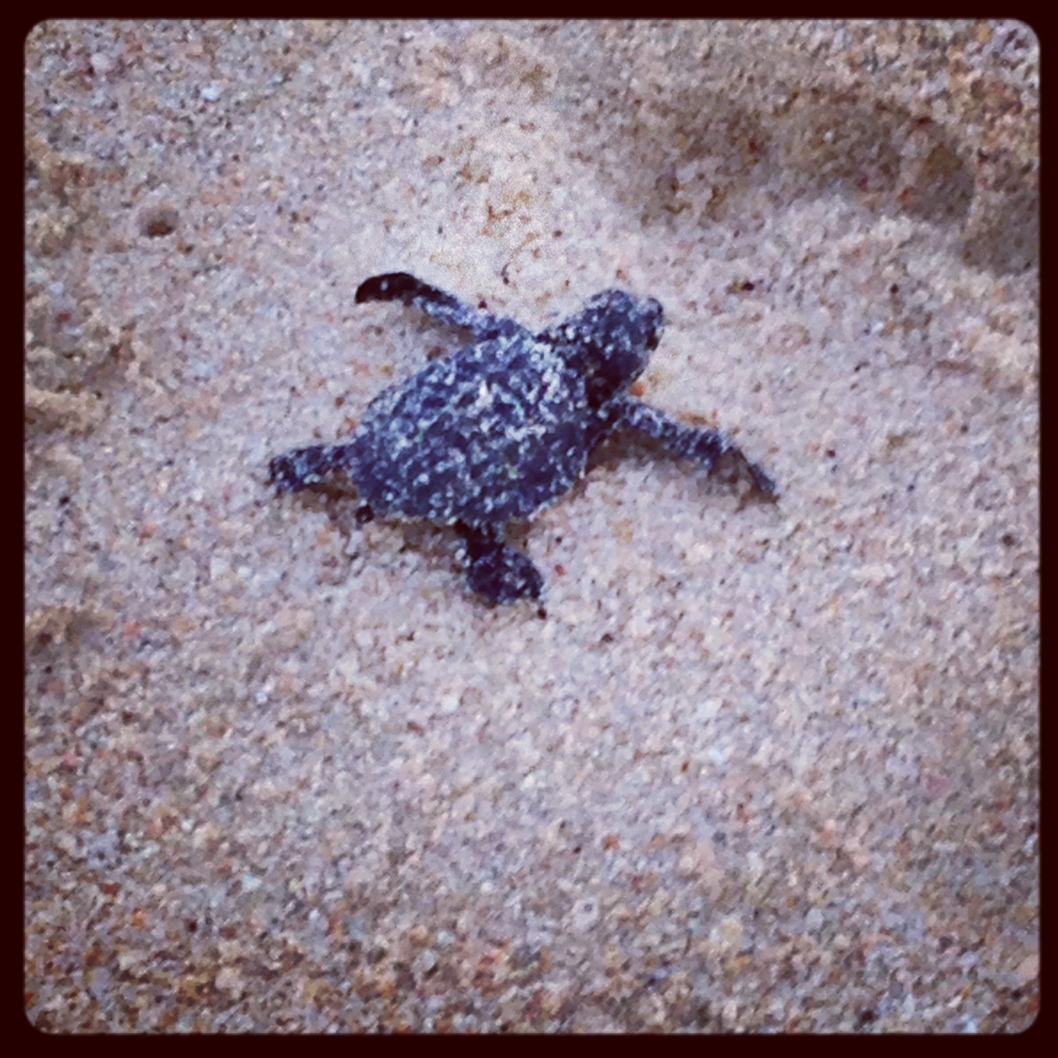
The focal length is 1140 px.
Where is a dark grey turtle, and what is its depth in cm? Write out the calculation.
Location: (502, 424)
Edges: (277, 488), (645, 365)
Size in pixels = sqrt((645 - 277)^2 + (488 - 365)^2) = 388 px
Physical size ≈ 6.2 cm
Distance from the camera = focal length * physical size / size in pixels = 1140 * 6.2 / 388 = 18.2 cm
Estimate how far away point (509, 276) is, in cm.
19.0
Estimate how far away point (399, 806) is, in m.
0.169
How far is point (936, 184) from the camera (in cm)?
19.5
